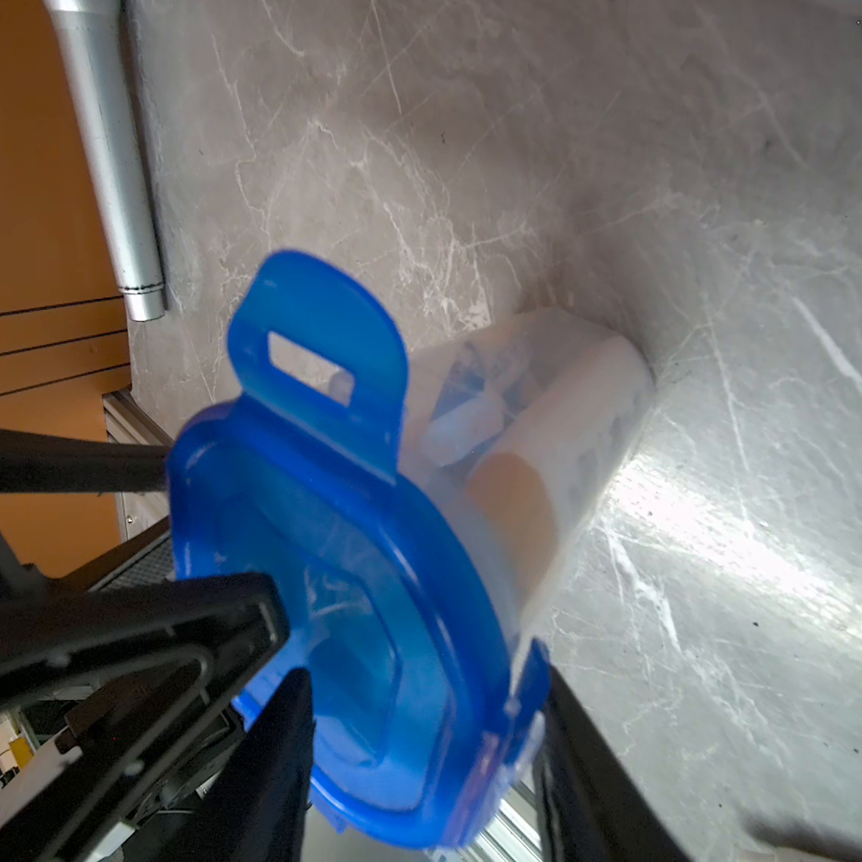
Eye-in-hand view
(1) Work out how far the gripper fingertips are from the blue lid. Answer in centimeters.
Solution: 3.1
